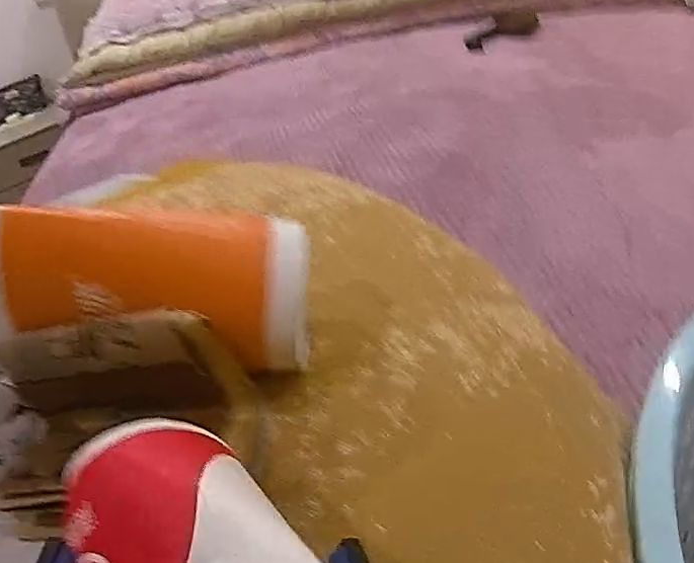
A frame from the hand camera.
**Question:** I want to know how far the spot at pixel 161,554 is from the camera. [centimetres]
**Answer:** 10.9

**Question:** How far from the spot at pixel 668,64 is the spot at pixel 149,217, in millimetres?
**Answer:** 1203

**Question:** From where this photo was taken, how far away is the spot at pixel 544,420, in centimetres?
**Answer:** 19.1

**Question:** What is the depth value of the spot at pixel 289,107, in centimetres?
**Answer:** 110.6

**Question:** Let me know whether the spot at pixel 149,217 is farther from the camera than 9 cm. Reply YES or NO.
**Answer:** YES

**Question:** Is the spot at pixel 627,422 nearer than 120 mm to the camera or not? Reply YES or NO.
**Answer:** NO

